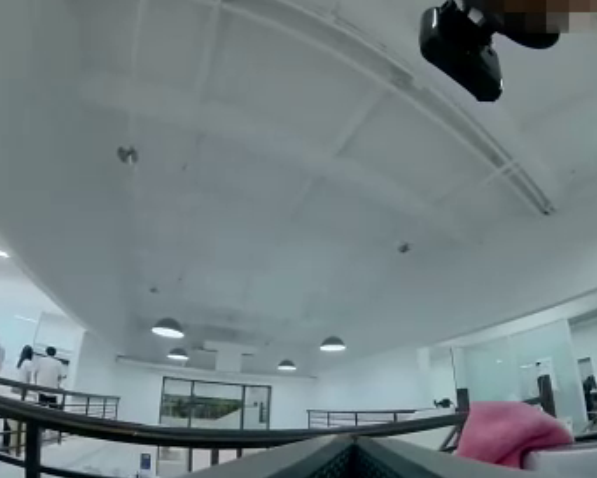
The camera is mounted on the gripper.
please estimate depth for the surface at (123, 316)
(in feet) Roughly is fine.
=> 18 ft
How far off is the surface at (237, 321) from the pink cloth at (508, 431) in feet? Roughly is fine.
=> 22 ft
In this image, is the surface at (380, 205) over 4.6 ft away from the camera? True or false?
=> true
How far back from the lens is the surface at (398, 375) in feet? Roughly is fine.
=> 15 ft
Please tell me the depth of the surface at (529, 394) as seen from the camera. (in feet) Roughly is fine.
=> 10 ft
What's the z-distance of the surface at (403, 154) from the camera in feet? Roughly is fine.
=> 9 ft
Checking: how far is the surface at (380, 205) from the surface at (314, 223) in feet? Roughly is fine.
=> 3 ft
